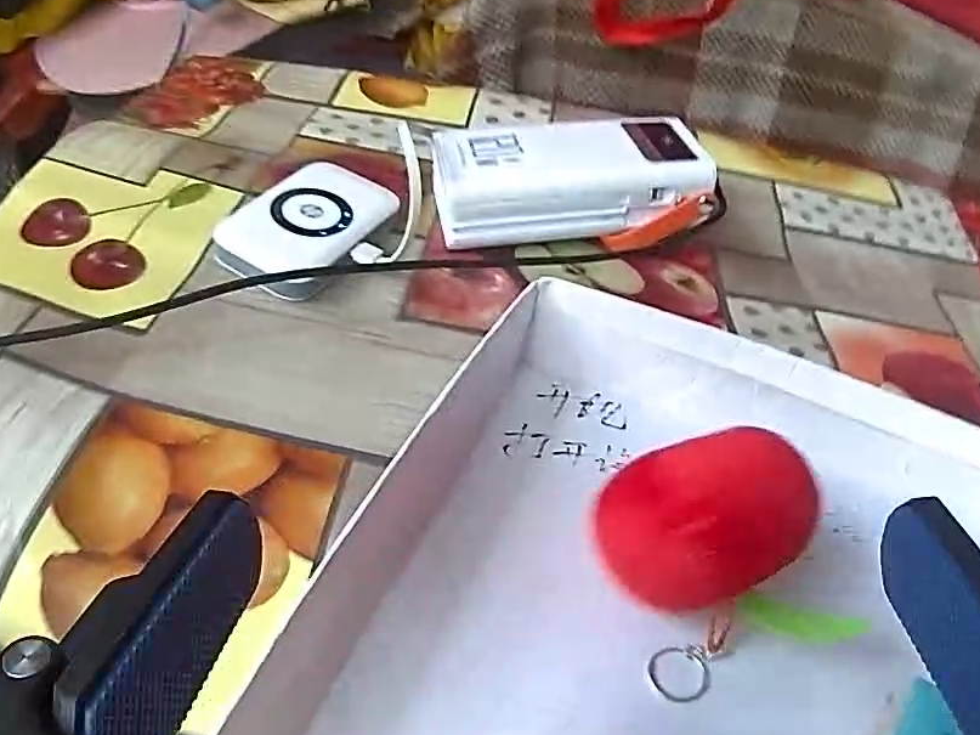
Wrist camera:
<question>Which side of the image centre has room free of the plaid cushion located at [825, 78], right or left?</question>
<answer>left</answer>
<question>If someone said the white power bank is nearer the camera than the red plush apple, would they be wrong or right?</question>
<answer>wrong</answer>
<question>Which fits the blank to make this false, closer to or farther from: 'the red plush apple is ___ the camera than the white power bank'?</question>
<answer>farther from</answer>
